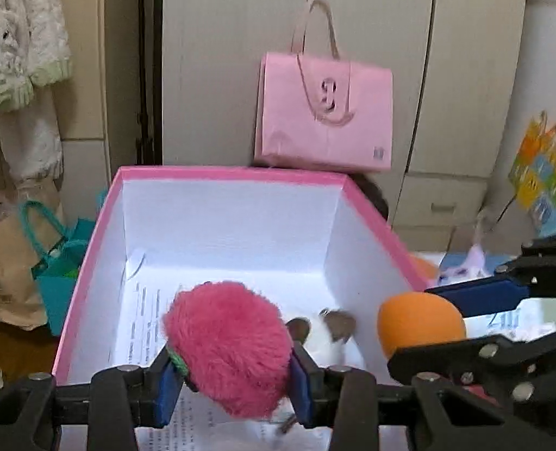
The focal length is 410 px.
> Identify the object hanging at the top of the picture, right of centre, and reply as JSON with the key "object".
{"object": "pink bag"}
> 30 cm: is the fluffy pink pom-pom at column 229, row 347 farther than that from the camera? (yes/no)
No.
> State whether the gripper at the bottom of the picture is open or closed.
Closed on an object
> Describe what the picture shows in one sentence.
A black gripper holds a fluffy pink object over an open white container with a pink rim, with a pink bag hanging behind it and a round orange object by another black gripper on the right.
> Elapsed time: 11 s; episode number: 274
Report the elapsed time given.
11 s
